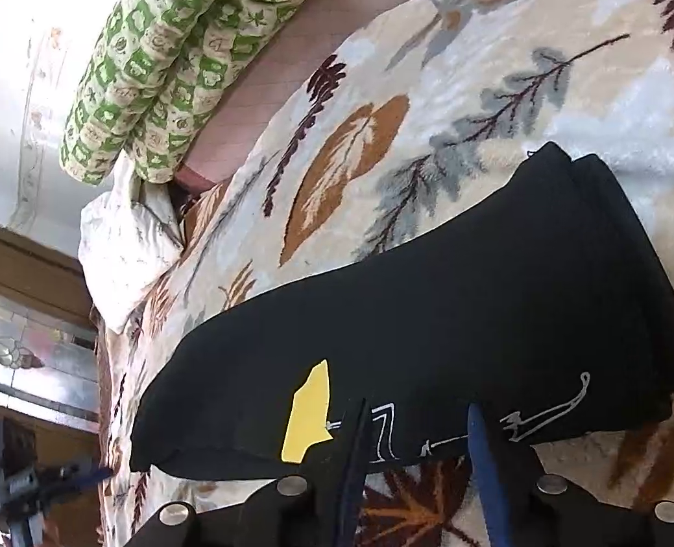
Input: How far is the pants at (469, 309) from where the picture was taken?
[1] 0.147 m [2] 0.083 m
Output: 1
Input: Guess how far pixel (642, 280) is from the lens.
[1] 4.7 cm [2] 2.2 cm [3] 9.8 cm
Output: 3
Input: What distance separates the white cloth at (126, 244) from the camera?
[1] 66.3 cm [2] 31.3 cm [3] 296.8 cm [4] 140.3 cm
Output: 1
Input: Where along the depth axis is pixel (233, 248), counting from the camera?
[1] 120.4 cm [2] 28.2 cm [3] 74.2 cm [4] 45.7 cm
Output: 4
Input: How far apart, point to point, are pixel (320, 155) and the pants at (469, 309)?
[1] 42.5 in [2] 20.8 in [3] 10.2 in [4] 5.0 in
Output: 3
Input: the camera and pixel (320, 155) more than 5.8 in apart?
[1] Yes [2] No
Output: 1
